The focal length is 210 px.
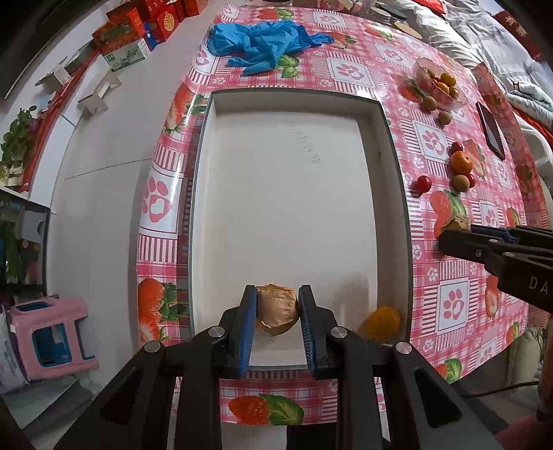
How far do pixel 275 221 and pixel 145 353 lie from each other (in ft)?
0.569

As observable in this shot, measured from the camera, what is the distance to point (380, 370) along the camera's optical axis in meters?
0.064

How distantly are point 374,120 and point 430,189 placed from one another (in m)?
0.121

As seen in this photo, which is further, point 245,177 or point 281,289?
point 245,177

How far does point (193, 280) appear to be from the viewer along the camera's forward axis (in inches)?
7.02

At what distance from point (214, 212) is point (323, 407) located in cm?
25.6

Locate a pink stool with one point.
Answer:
(52, 336)

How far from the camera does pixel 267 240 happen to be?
214 millimetres

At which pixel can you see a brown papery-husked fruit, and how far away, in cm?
(277, 312), 10.8 cm

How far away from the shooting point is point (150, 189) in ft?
0.600

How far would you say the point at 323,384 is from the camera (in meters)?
0.193

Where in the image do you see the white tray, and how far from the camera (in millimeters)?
[287, 173], 225 millimeters

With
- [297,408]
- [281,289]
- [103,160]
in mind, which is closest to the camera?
[281,289]

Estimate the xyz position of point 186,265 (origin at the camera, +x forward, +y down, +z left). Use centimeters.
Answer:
(20.7, 3.0, 9.6)

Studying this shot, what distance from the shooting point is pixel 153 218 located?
0.625 ft

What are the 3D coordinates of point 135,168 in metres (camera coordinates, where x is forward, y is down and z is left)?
(0.232, -0.092, 0.195)

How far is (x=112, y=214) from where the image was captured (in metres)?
0.221

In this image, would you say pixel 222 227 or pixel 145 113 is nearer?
pixel 222 227

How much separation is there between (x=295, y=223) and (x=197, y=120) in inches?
7.12

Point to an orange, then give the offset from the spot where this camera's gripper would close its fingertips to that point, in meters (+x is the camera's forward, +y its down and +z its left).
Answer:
(380,322), offset (0.050, 0.050, -0.100)

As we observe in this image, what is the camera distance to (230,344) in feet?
0.244
